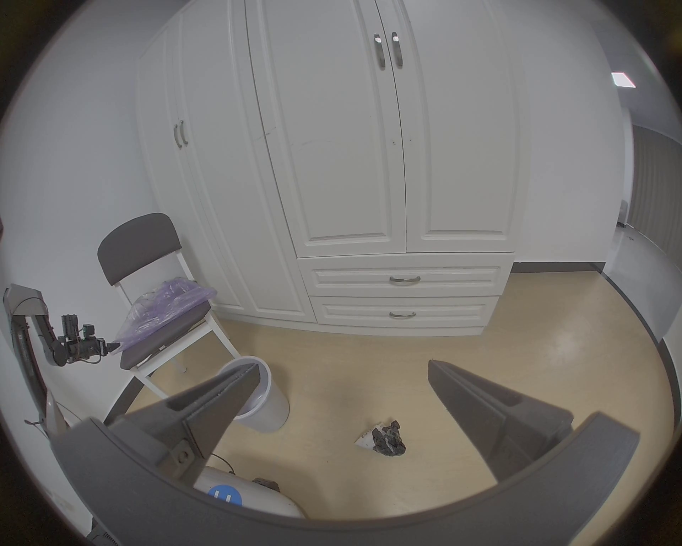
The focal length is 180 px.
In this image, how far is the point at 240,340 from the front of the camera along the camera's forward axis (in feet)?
3.134

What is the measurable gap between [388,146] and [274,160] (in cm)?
34.6

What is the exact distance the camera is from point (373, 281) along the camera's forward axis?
675mm

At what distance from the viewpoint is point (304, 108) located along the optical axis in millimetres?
406

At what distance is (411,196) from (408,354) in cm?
64.2

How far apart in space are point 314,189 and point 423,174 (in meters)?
0.323

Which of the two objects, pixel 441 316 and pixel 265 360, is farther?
pixel 265 360

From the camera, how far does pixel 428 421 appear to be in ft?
1.622

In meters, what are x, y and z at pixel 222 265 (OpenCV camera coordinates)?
(-0.588, -0.040, 0.820)

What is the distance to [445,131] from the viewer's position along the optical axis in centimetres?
36.9

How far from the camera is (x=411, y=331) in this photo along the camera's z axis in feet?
2.619

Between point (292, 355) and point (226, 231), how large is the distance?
64.5cm

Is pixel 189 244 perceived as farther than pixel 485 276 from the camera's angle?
Yes

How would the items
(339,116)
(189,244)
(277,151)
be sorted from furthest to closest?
1. (189,244)
2. (277,151)
3. (339,116)

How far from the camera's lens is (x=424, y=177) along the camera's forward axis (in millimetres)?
453

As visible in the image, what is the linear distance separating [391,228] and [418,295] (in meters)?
0.282

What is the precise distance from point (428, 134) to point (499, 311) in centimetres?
96.6

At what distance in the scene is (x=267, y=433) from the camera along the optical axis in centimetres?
52.3

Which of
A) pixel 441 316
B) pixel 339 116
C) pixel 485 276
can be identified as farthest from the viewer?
pixel 441 316

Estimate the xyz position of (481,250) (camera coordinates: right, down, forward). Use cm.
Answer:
(46.4, -7.5, 51.8)

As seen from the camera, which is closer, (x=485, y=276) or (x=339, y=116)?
(x=339, y=116)

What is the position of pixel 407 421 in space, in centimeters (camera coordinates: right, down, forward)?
(23.2, 51.3, 51.2)

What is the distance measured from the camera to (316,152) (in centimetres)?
47.5
